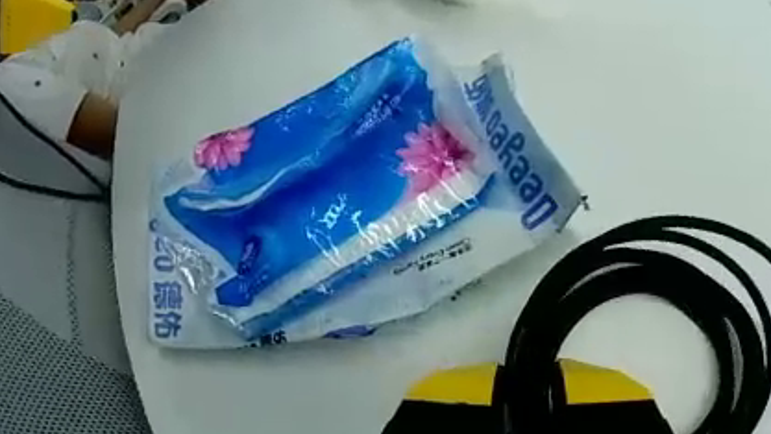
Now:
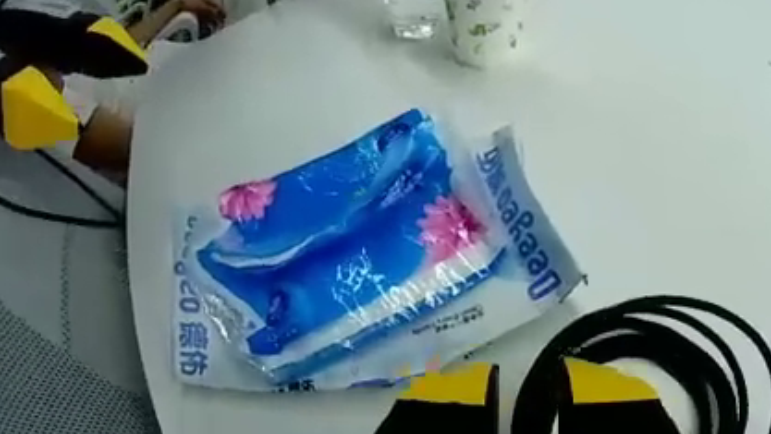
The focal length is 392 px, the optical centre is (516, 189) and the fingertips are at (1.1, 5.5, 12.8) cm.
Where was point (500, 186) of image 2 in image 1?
[489, 111]
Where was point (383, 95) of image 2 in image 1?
[368, 38]
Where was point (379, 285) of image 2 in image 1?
[357, 221]
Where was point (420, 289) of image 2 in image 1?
[401, 223]
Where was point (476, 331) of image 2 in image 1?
[463, 267]
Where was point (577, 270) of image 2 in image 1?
[576, 193]
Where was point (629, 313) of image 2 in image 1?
[635, 240]
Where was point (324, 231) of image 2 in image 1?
[296, 164]
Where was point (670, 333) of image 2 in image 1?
[682, 265]
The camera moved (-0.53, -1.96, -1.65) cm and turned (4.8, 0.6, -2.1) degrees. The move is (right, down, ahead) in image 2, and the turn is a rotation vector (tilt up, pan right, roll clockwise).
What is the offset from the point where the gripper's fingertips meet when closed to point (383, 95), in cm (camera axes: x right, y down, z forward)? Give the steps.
Same point in image 1: (368, 38)
Lens distortion: too large to triangulate
Depth by eye: about 26.3 cm
Right of the camera: about -9.5 cm
Down from the camera: about -6.8 cm
From the fingertips = (right, down, depth) - fingertips = (-9.5, -6.8, 26.3) - (1.1, 5.5, 12.8) = (-10.6, -12.3, 13.5) cm
Would closing now pinch that exact spot? no
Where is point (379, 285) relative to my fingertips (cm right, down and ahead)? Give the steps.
Same point in image 1: (357, 221)
Lens distortion: too large to triangulate
Depth by eye: about 15.9 cm
Right of the camera: about -5.9 cm
Down from the camera: about 4.2 cm
From the fingertips = (right, down, depth) - fingertips = (-5.9, 4.2, 15.9) - (1.1, 5.5, 12.8) = (-7.0, -1.3, 3.1) cm
Would closing now pinch that exact spot? no
